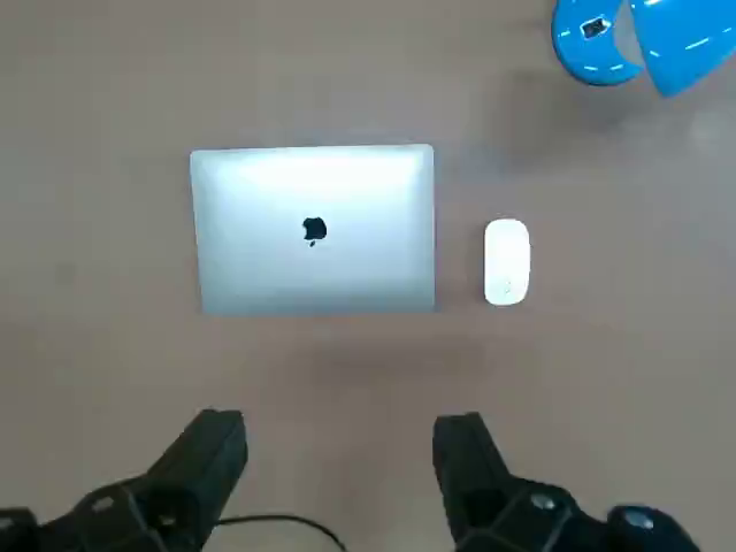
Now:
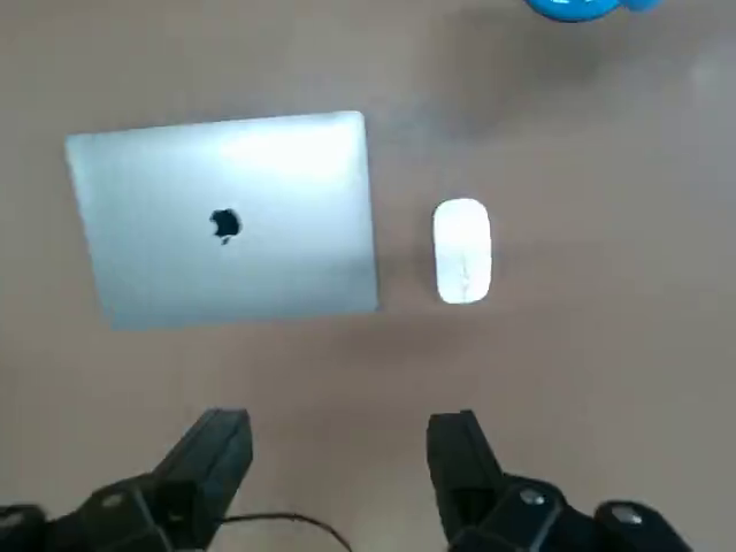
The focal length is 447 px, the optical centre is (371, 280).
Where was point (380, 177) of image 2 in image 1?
[442, 198]
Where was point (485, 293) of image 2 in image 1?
[523, 298]
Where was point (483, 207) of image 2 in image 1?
[525, 227]
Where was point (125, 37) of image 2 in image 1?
[246, 76]
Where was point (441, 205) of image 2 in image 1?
[491, 222]
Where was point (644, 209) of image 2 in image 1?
[653, 235]
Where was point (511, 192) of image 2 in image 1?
[547, 216]
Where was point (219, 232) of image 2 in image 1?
[307, 236]
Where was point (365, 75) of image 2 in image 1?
[436, 116]
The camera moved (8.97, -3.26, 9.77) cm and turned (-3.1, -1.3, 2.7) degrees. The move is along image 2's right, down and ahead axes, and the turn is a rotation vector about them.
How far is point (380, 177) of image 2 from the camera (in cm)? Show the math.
Match in image 1: (442, 198)
Lens distortion: small
Without the rotation = (442, 198) rotated by (3.1, 1.3, -2.7) degrees = (449, 169)
Parallax in x = 449 − 380 = 69 px
Pixels from centre = 449 − 371 = 78 px
Depth = (focal length × move right − pixels from centre × move ahead) / parallax = (447 × 8.97 − 78 × 9.77) / 69 = (4009.59 − 762.06) / 69 = 3247.53 / 69 = 47.1 cm
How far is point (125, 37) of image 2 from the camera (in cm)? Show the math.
Match in image 1: (246, 76)
Lens distortion: small
Without the rotation = (246, 76) rotated by (3.1, 1.3, -2.7) degrees = (244, 54)
Parallax in x = 244 − 125 = 119 px
Pixels from centre = 244 − 371 = -127 px
Depth = (focal length × move right − pixels from centre × move ahead) / parallax = (447 × 8.97 − (-127) × 9.77) / 119 = (4009.59 − (-1240.79)) / 119 = 5250.38 / 119 = 44.1 cm
